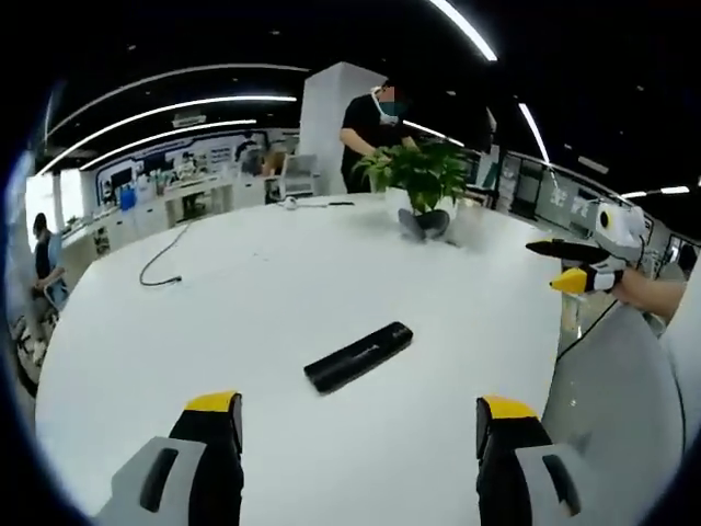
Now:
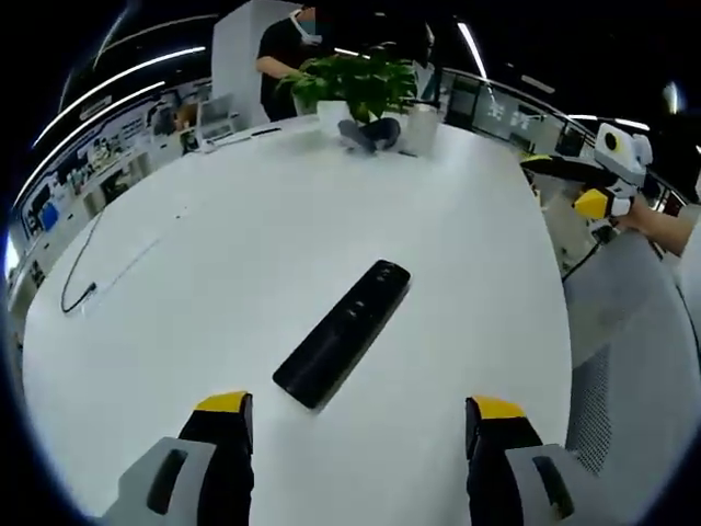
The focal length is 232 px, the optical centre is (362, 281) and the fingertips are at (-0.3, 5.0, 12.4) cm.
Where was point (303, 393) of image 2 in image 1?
[319, 382]
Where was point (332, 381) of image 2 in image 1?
[339, 381]
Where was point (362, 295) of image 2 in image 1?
[377, 341]
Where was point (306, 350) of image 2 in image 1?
[329, 360]
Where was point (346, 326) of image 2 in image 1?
[360, 354]
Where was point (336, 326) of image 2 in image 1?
[354, 352]
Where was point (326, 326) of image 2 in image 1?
[347, 350]
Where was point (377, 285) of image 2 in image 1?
[390, 338]
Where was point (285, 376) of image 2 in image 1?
[312, 370]
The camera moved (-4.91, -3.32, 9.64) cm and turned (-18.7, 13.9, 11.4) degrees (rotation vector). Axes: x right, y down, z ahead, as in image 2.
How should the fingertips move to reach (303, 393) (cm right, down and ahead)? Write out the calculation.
Same point in image 1: (319, 382)
Lens distortion: large, but it mostly cancels out here
Corrected for the turn = (319, 382) rotated by (18.7, -13.9, -11.4) degrees = (277, 316)
Shift in y = 316 - 393 = -77 px
Pixels from centre = 316 - 281 = 35 px
Depth = (focal length * move down - pixels from centre * move ahead) / shift = (232 * (-3.32) - 35 * 9.64) / (-77) = (-770.24 - 337.4) / (-77) = -1107.64 / (-77) = 14.4 cm
Right of the camera: about -4.1 cm
Down from the camera: about 7.8 cm
From the fingertips = (right, down, depth) - fingertips = (-4.1, 7.8, 14.4) - (-0.3, 5.0, 12.4) = (-3.8, 2.8, 2.0) cm
Is that point where the fingertips would close? no
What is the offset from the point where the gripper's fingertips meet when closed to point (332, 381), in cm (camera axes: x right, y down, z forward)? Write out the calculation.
Same point in image 1: (339, 381)
Lens distortion: small
Corrected for the turn = (339, 381) rotated by (18.7, -13.9, -11.4) degrees = (297, 310)
Shift in y = 310 - 381 = -71 px
Pixels from centre = 310 - 281 = 29 px
Depth = (focal length * move down - pixels from centre * move ahead) / shift = (232 * (-3.32) - 29 * 9.64) / (-71) = (-770.24 - 279.56) / (-71) = -1049.8 / (-71) = 14.8 cm
Right of the camera: about -2.1 cm
Down from the camera: about 6.9 cm
From the fingertips = (right, down, depth) - fingertips = (-2.1, 6.9, 14.8) - (-0.3, 5.0, 12.4) = (-1.8, 1.9, 2.4) cm
Is that point where the fingertips would close? no
